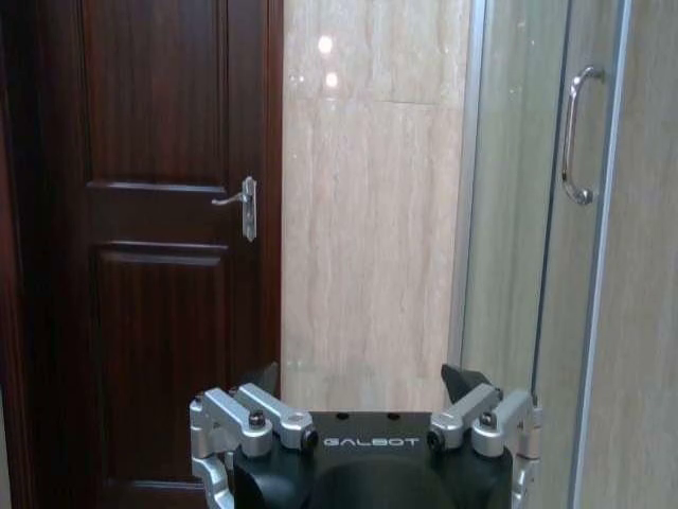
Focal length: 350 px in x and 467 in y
Between the spot at pixel (238, 27) and the spot at pixel (553, 425), the one more in the foreground is the spot at pixel (553, 425).
Measured from the camera, the spot at pixel (316, 237) sits behind the spot at pixel (494, 473) by 0.86 m.
The range from the camera to the spot at pixel (219, 220) is 1.07 m.
The actual distance between the spot at pixel (219, 220) and the spot at pixel (16, 189) is close to 0.55 m.
Between the spot at pixel (553, 425) and the spot at pixel (494, 473), the distance is 0.57 m.
From the viewpoint of this photo, the spot at pixel (345, 328) is 1.00 m away.
